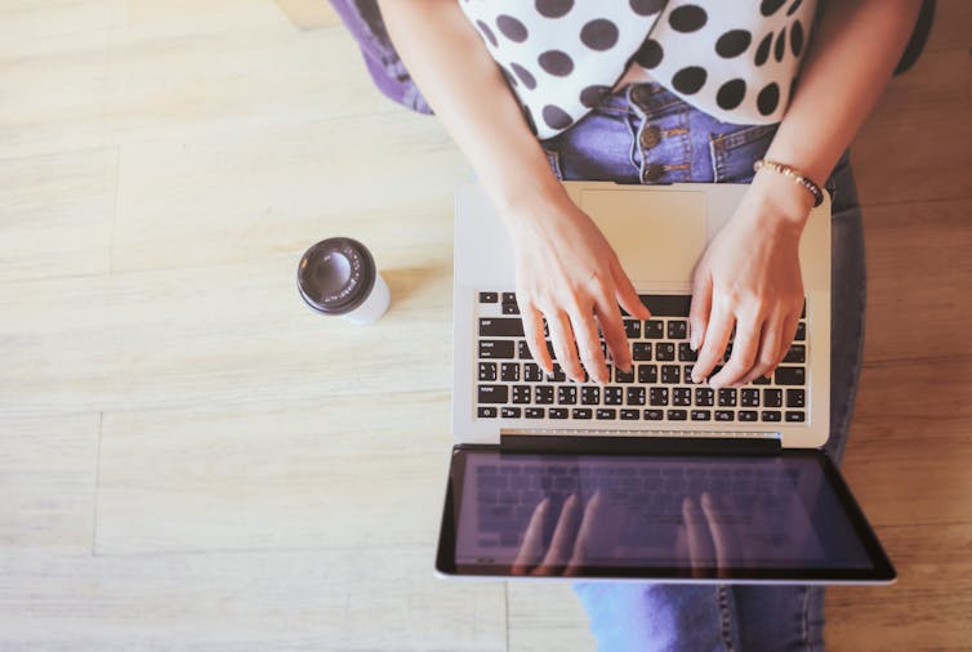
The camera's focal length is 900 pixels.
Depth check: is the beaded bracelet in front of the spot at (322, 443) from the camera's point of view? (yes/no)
Yes
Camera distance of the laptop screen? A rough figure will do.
~72 centimeters
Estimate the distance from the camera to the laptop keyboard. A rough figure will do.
~75 centimeters
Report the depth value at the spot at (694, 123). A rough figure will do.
~76 centimeters
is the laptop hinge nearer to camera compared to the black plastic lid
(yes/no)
Yes
